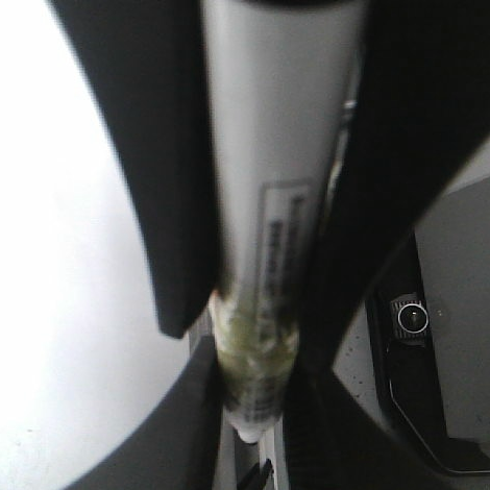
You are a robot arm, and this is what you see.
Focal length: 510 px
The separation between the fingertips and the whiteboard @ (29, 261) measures 14 cm.
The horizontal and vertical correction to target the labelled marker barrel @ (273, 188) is 0 cm to the right and 5 cm up.
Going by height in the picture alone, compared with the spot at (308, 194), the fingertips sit lower.
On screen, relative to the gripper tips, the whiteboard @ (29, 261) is higher.
